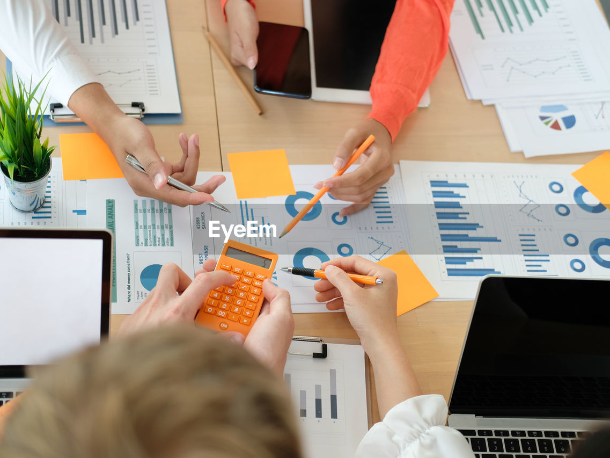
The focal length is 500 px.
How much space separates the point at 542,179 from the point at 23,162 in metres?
0.97

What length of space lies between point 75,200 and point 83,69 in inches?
9.9

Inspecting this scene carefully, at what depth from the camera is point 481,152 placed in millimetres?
1065

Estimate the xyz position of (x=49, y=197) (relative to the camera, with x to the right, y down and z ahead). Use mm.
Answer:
(-433, -54, 832)

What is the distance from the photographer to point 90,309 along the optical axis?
0.61 meters

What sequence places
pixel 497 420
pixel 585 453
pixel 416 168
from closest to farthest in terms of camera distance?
pixel 585 453 → pixel 497 420 → pixel 416 168

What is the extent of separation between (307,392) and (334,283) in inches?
6.6

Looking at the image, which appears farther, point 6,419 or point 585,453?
point 585,453

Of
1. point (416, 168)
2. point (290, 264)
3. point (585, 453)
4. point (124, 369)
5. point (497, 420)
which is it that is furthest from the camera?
point (416, 168)

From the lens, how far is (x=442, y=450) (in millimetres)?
636

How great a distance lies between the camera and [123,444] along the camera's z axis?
0.26 m

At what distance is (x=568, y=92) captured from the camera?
3.78 ft

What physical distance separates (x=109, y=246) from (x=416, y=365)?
505mm

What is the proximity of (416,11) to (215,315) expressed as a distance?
81 cm

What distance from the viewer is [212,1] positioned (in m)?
1.11

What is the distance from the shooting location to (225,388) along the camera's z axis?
31 cm

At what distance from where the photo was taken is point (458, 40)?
1.19 metres

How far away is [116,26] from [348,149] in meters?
0.55

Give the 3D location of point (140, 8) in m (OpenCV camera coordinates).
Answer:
(-0.35, -0.47, 1.05)

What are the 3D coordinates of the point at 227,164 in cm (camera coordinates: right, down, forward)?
(-15, -12, 94)

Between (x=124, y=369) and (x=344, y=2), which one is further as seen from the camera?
(x=344, y=2)

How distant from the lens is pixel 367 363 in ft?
2.53

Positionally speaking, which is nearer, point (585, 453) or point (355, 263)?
point (585, 453)
